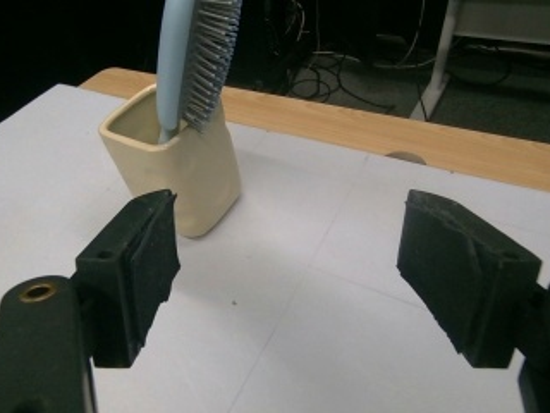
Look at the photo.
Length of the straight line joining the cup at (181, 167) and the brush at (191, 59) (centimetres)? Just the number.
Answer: 8.2
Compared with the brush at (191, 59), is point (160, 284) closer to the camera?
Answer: Yes
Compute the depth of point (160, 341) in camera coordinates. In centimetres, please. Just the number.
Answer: 27.6
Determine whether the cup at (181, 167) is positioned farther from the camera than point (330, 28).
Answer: No
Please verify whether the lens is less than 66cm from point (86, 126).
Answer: Yes
